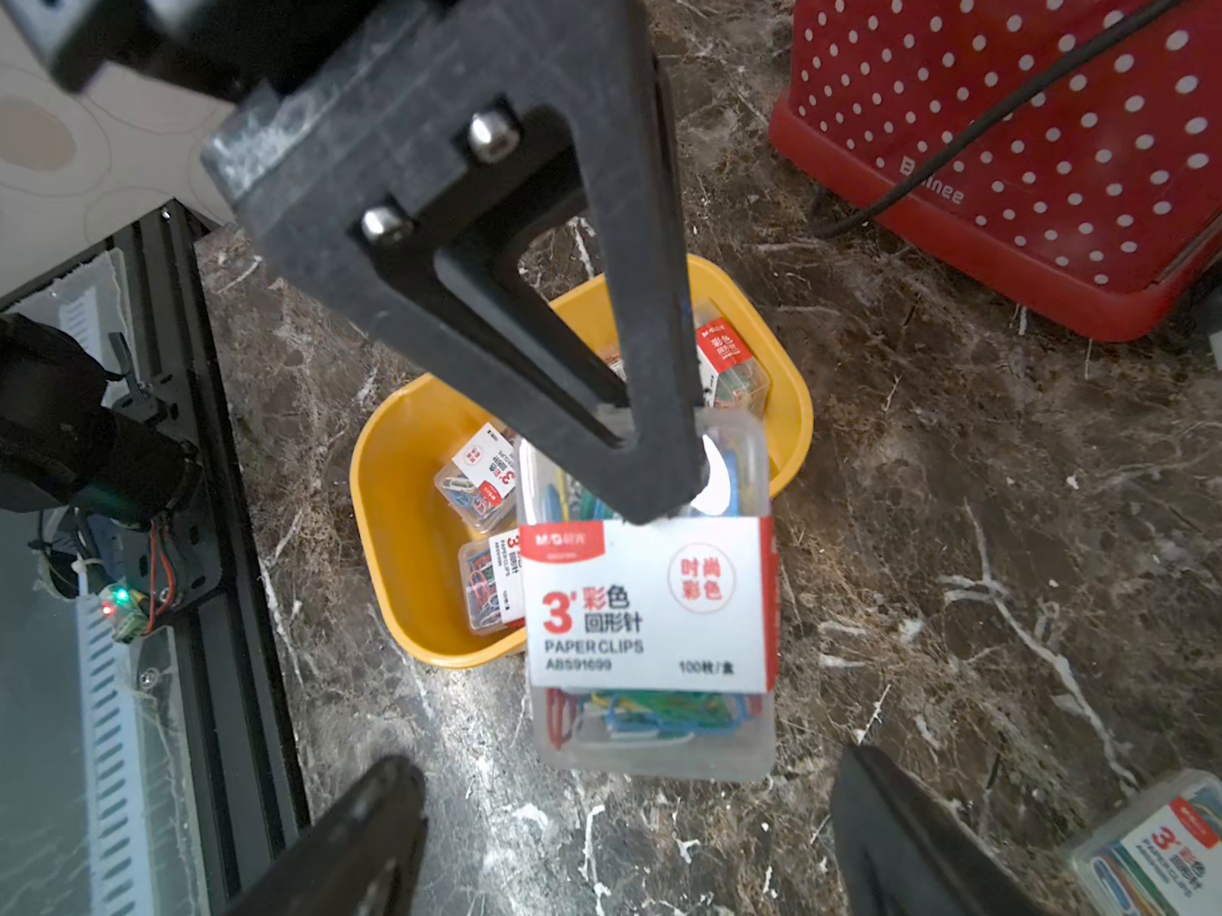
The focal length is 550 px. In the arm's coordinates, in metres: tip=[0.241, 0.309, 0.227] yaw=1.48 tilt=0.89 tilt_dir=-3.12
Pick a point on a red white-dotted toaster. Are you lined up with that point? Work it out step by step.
Red white-dotted toaster: pixel (1078, 148)
Where the gripper would land if lowered vertically: (647, 770)
Error right in the picture ≈ 0.201 m
Error up in the picture ≈ 0.245 m
Picture right, in the arm's axes = (cos(yaw), sin(yaw)) = (cos(1.48), sin(1.48)) = (0.091, 0.996)
Picture up, in the arm's axes = (-sin(yaw), cos(yaw)) = (-0.996, 0.091)
Move = error right × picture right + error up × picture up = 0.201 × (0.091, 0.996) + 0.245 × (-0.996, 0.091) = (-0.226, 0.222) m
Goal = tip + move = (0.241, 0.309) + (-0.226, 0.222) = (0.015, 0.531) m
Distance to move = √((-0.226)² + 0.222²) = 0.317 m
Lined up (within 0.02 m)? 0.317 ≥ 0.02, so no
